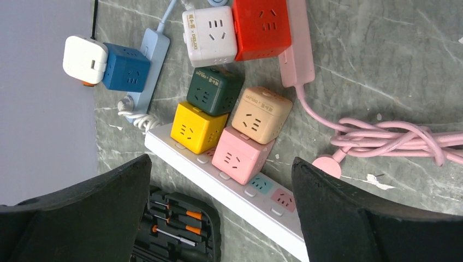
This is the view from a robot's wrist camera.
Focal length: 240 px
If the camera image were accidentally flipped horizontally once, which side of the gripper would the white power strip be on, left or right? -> left
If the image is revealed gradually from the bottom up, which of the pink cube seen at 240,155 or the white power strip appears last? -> the pink cube
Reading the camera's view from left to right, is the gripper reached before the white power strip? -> yes
